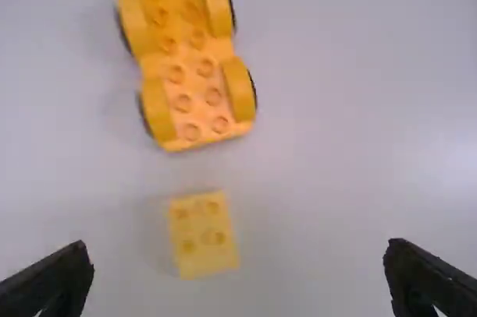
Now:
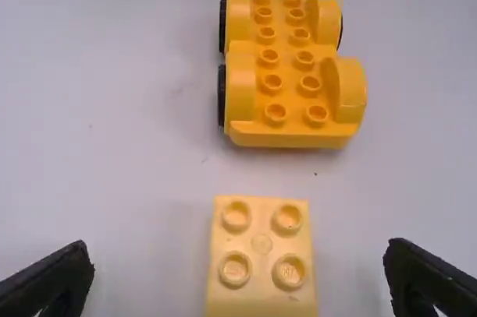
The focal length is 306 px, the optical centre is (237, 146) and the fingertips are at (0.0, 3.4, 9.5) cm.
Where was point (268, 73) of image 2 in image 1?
[178, 91]
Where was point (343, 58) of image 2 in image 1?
[235, 62]
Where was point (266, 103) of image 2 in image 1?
[183, 122]
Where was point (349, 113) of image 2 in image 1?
[244, 115]
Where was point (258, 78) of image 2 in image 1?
[172, 98]
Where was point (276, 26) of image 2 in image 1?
[174, 30]
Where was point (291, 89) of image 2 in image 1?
[200, 100]
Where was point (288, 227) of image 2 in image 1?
[213, 214]
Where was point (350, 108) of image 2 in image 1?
[244, 113]
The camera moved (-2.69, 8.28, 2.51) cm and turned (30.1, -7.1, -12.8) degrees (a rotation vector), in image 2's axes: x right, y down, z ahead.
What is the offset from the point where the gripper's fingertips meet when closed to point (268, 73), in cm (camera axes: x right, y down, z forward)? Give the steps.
Match in image 1: (178, 91)
Lens distortion: small
Without the rotation = (178, 91) rotated by (-30.1, 7.1, 12.8) degrees = (211, 247)
Parallax in y = 247 - 73 = 174 px
Pixels from centre = 247 - 146 = 101 px
Depth = (focal length * move down - pixels from centre * move ahead) / parallax = (306 * 8.28 - 101 * 2.51) / 174 = (2533.68 - 253.51) / 174 = 2280.17 / 174 = 13.1 cm
Right of the camera = (x - centre x) * depth / focal length = (268 - 237) * 13.1 / 306 = 1.3 cm
Down from the camera = (y - centre y) * depth / focal length = (73 - 146) * 13.1 / 306 = -3.1 cm
From the fingertips = (right, down, depth) - fingertips = (1.3, -3.1, 13.1) - (0.0, 3.4, 9.5) = (1.3, -6.5, 3.6) cm
Would closing now pinch that exact spot? no
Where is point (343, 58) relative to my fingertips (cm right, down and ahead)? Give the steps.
Match in image 1: (235, 62)
Lens distortion: small
Without the rotation = (235, 62) rotated by (-30.1, 7.1, 12.8) degrees = (274, 232)
Parallax in y = 232 - 58 = 174 px
Pixels from centre = 232 - 146 = 86 px
Depth = (focal length * move down - pixels from centre * move ahead) / parallax = (306 * 8.28 - 86 * 2.51) / 174 = (2533.68 - 215.86) / 174 = 2317.82 / 174 = 13.3 cm
Right of the camera = (x - centre x) * depth / focal length = (343 - 237) * 13.3 / 306 = 4.6 cm
Down from the camera = (y - centre y) * depth / focal length = (58 - 146) * 13.3 / 306 = -3.8 cm
From the fingertips = (right, down, depth) - fingertips = (4.6, -3.8, 13.3) - (0.0, 3.4, 9.5) = (4.6, -7.2, 3.8) cm
Would closing now pinch that exact spot? no
